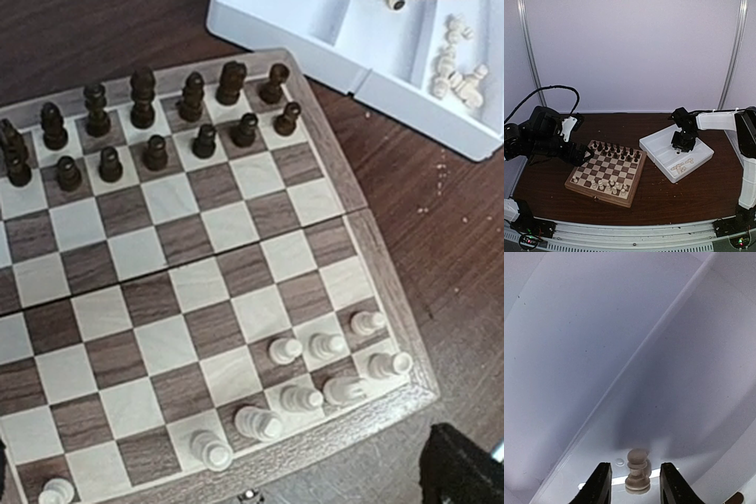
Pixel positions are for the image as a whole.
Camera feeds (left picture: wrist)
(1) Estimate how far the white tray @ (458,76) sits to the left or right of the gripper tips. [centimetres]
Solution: 22.3 right
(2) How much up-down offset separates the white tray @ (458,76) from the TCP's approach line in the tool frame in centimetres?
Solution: 2.1 up
